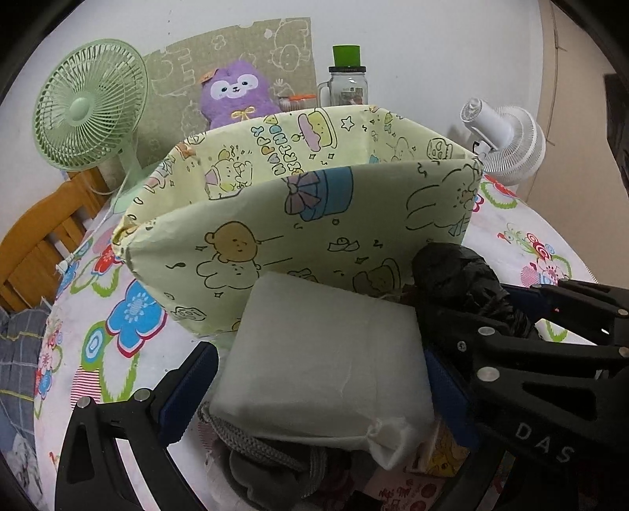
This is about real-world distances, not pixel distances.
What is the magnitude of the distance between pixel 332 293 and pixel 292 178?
5.4cm

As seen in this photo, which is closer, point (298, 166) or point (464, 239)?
point (464, 239)

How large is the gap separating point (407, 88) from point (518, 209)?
1.604ft

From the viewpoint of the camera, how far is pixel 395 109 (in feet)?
1.708

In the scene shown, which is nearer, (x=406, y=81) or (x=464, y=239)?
(x=464, y=239)

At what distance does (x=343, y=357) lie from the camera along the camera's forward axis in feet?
0.291

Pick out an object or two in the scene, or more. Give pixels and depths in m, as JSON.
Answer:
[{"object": "pale-yellow cartoon-print fabric bin", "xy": [299, 220], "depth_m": 0.096}]

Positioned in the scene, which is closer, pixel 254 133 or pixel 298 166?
pixel 254 133

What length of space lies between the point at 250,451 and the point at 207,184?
22.2cm

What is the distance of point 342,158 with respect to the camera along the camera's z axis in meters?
0.221

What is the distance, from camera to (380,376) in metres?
0.085

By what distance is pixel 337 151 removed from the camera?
21.4 cm

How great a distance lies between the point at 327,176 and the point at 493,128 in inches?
27.17

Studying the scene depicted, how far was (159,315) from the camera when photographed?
0.169 m

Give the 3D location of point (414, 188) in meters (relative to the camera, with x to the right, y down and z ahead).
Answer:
(0.043, -0.038, 0.096)

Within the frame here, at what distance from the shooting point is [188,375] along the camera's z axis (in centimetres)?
7.6

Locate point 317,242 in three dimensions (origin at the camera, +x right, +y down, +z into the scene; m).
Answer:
(0.000, -0.014, 0.108)

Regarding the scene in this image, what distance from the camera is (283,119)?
7.27 inches
